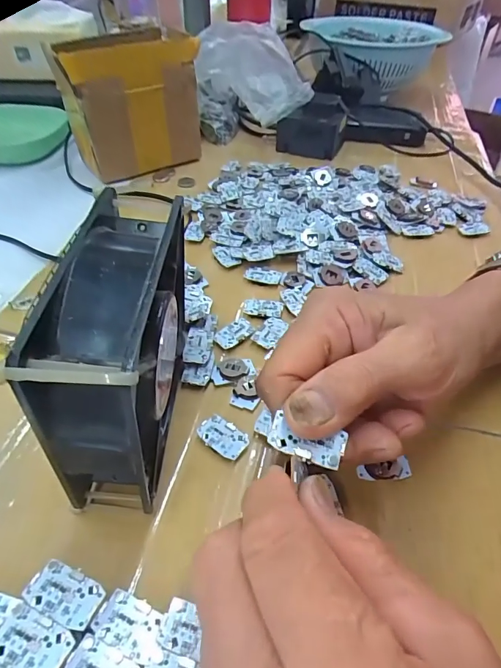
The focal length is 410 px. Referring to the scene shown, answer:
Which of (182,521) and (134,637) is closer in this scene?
(134,637)

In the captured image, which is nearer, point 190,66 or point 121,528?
point 121,528

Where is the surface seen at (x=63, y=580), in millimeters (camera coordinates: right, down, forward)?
(-78, 103, 171)

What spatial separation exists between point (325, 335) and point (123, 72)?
1.258 ft

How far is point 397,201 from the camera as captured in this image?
0.41m

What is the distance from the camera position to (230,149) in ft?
1.81

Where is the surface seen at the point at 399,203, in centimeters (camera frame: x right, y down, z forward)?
(15.0, -13.1, 41.0)

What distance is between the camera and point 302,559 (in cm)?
10.2

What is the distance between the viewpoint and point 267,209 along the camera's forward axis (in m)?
0.39

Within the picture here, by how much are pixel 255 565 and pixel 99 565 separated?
0.13 meters

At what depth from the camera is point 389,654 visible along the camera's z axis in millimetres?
84

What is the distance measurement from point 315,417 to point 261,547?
0.202 feet

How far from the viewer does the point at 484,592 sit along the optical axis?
0.615ft

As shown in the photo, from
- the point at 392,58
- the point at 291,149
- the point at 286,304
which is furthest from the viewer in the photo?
the point at 392,58

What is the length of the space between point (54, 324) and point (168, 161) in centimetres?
38.3

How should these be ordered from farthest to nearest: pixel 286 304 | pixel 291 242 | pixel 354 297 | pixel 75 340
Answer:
pixel 291 242 > pixel 286 304 > pixel 354 297 > pixel 75 340

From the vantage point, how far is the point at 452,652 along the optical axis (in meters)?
0.10

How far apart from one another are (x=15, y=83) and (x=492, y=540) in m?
0.71

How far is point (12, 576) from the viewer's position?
195 mm

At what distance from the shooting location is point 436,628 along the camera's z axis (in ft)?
0.35

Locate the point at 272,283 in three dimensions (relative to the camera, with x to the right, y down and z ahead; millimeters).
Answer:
(18, -41, 335)

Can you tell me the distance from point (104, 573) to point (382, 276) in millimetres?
284

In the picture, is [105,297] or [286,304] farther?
[286,304]
